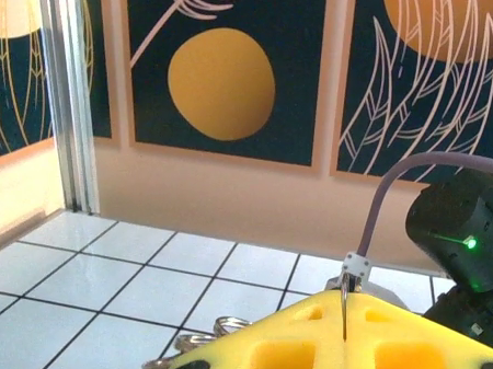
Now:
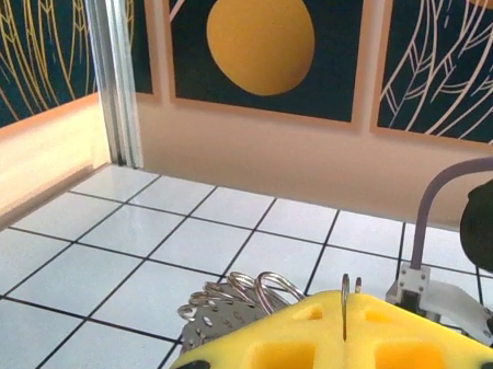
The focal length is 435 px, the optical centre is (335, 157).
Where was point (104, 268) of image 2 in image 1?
[54, 324]
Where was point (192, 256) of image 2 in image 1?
[148, 308]
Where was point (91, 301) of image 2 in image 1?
[38, 362]
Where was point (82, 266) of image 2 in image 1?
[30, 323]
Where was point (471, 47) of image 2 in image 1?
[424, 95]
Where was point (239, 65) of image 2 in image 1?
[200, 110]
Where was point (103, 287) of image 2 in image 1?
[52, 345]
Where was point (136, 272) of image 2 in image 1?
[88, 327]
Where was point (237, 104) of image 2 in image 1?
[197, 149]
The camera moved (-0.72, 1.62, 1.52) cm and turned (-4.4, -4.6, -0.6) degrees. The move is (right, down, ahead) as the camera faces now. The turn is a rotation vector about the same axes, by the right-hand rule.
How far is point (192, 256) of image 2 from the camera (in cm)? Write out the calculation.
Match in image 1: (148, 308)
Lens distortion: small
Corrected for the turn = (148, 308) rotated by (4.4, 4.6, 0.6) degrees = (190, 266)
Disparity in y = 266 - 256 = 10 px
Pixels from centre = 266 - 157 = 109 px
Depth = (focal length * move down - pixels from centre * move ahead) / disparity = (435 * 1.62 - 109 * 1.52) / 10 = (704.7 - 165.68) / 10 = 539.02 / 10 = 53.9 cm
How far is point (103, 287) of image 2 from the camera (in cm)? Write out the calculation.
Match in image 1: (52, 345)
Lens distortion: small
Corrected for the turn = (52, 345) rotated by (4.4, 4.6, 0.6) degrees = (105, 296)
Disparity in y = 296 - 287 = 9 px, too small to triangulate
Estimated depth ~ 47.5 cm
